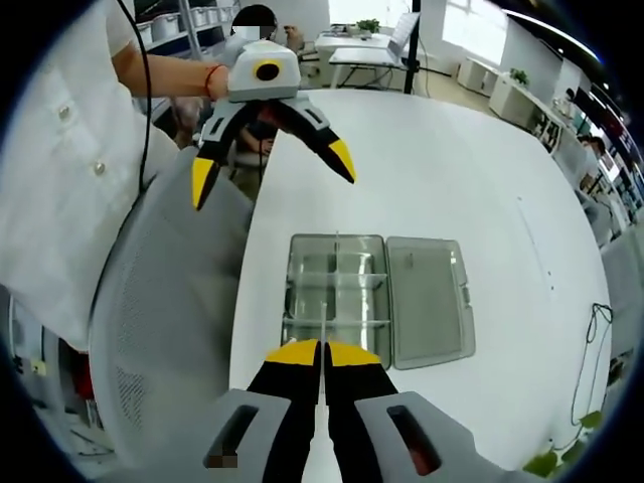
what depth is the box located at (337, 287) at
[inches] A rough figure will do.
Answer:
11 in.
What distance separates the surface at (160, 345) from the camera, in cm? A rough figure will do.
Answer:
17 cm, roughly.
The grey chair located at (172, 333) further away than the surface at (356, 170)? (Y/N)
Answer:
N
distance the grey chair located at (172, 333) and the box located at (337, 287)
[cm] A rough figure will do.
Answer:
I'd say 22 cm.
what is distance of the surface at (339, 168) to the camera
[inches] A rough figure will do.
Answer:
8 in or so.
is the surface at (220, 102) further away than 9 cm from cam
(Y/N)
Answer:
Y
